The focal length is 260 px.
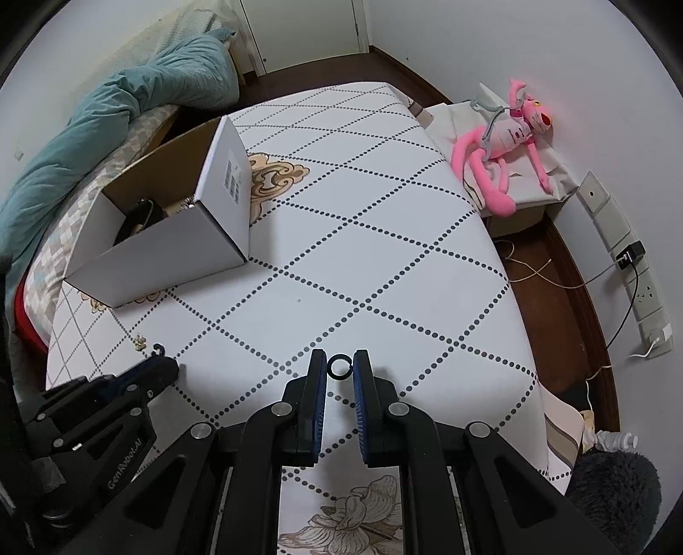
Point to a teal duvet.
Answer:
(106, 123)

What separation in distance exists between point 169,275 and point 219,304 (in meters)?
0.052

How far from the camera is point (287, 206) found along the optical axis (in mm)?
213

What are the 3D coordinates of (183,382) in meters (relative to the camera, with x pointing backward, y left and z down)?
(-0.154, 0.114, 0.074)

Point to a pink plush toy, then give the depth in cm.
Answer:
(508,145), 51.2 cm

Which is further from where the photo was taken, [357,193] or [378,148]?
[378,148]

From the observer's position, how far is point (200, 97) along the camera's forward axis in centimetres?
74.3

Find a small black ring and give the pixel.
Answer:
(340, 367)

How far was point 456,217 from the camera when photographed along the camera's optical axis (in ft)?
0.601

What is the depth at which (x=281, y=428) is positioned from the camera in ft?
0.218

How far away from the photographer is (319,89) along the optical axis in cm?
32.6

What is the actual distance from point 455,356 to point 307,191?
0.566 ft

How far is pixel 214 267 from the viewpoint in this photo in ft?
0.608

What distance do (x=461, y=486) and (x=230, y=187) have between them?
21.4 cm

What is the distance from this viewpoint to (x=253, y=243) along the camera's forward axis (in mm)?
200

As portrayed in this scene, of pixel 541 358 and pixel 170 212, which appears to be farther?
pixel 541 358

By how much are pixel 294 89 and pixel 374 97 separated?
1.430 m

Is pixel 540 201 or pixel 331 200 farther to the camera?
pixel 540 201

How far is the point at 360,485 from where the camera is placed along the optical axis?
0.373 ft

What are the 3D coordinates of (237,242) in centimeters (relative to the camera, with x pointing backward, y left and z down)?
(-17.5, 7.3, -2.5)
